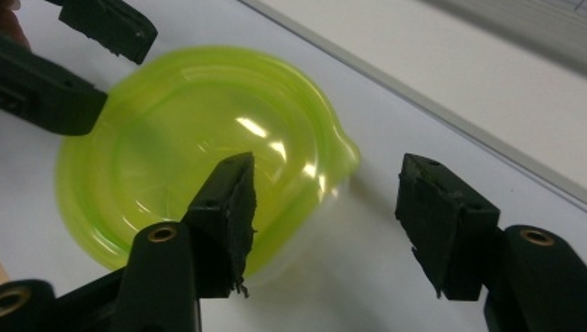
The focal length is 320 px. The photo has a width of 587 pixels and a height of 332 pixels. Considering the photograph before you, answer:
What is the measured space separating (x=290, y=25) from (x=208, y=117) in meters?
0.137

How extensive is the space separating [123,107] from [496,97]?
0.689 feet

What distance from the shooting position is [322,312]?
149 mm

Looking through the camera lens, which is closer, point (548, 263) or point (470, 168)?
point (548, 263)

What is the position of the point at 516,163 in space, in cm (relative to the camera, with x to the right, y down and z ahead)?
(13.1, -0.2, 18.6)

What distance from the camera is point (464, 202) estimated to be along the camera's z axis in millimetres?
71

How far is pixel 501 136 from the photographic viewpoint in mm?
184

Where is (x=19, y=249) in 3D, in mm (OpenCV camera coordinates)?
(-140, 43, 163)

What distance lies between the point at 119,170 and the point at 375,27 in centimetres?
20.0

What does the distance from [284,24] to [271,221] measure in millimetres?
181

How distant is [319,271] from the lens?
0.158 meters

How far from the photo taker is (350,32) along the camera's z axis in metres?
0.232

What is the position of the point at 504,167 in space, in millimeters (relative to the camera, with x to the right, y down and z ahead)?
(126, 1, 188)

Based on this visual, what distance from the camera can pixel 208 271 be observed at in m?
0.069

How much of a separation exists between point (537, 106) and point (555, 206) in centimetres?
6.4

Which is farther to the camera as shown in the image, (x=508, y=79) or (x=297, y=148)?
(x=508, y=79)

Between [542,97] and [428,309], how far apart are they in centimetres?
15.4

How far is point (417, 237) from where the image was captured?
8.7 centimetres

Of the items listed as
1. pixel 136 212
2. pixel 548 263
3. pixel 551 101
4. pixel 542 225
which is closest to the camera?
pixel 548 263

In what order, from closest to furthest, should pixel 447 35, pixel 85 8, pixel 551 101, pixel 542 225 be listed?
pixel 85 8 → pixel 542 225 → pixel 551 101 → pixel 447 35

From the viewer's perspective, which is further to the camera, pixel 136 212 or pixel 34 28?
pixel 34 28

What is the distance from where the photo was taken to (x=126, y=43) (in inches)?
6.25

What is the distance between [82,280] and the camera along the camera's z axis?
0.510 feet
